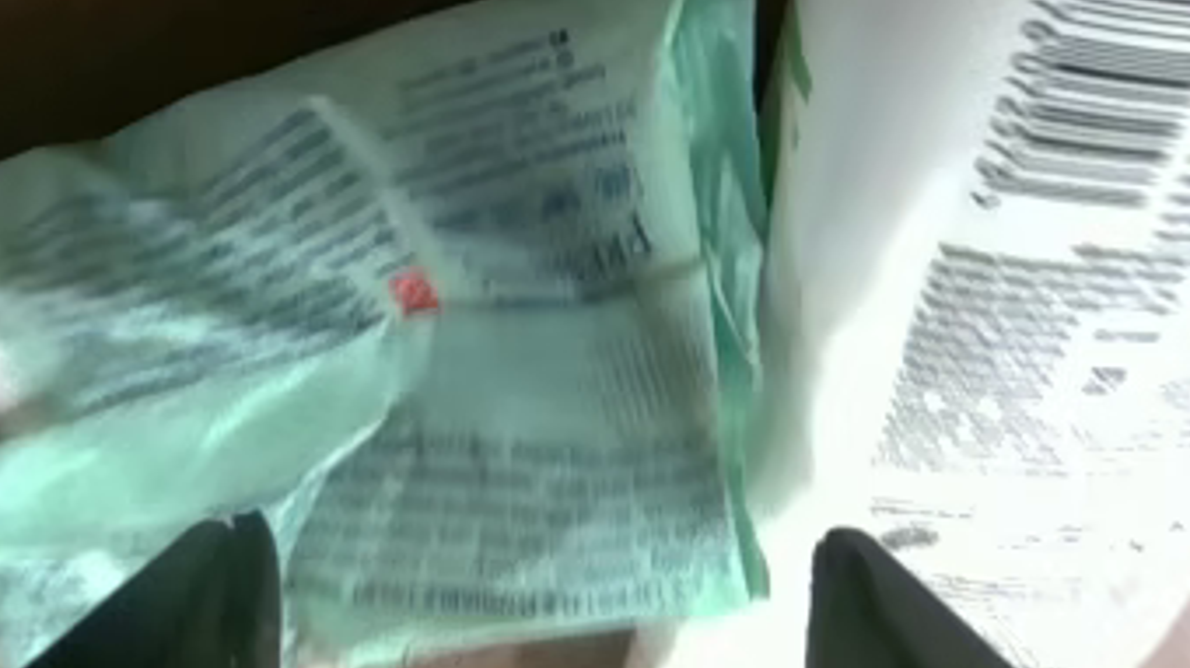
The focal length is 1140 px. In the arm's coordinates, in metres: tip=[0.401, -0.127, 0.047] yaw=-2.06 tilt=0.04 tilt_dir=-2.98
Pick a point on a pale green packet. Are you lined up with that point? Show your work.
Pale green packet: at (355, 306)
Where the gripper would land: (505, 408)
Gap right in the image ≈ -0.015 m
Gap up in the image ≈ 0.010 m
Image right, in the arm's axes = (cos(yaw), sin(yaw)) = (cos(-2.06), sin(-2.06)) = (-0.470, -0.883)
Image up, in the arm's axes = (-sin(yaw), cos(yaw)) = (0.883, -0.470)
Move = gap right * image right + gap up * image up = -0.015 * (-0.470, -0.883) + 0.010 * (0.883, -0.470) = (0.016, 0.009) m
New position = tip + move = (0.401, -0.127) + (0.016, 0.009) = (0.417, -0.118) m
Distance to move = sqrt(0.016^2 + 0.009^2) = 0.018 m
Lined up (within 0.02 m)? 0.018 < 0.02, so yes
